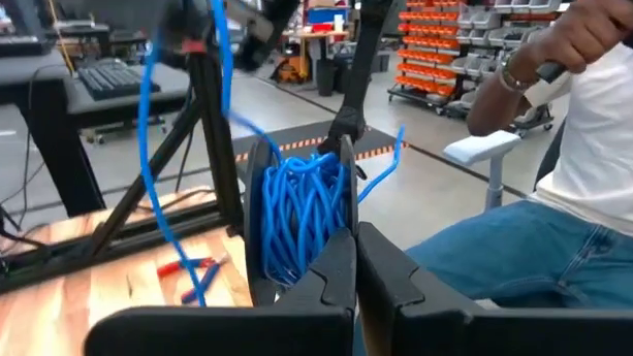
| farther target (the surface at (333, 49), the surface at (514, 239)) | The surface at (333, 49). |
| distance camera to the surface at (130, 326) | 1.4 inches. |
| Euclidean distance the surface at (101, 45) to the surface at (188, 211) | 125.1 inches. |
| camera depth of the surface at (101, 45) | 119.6 inches. |
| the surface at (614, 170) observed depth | 23.9 inches. |
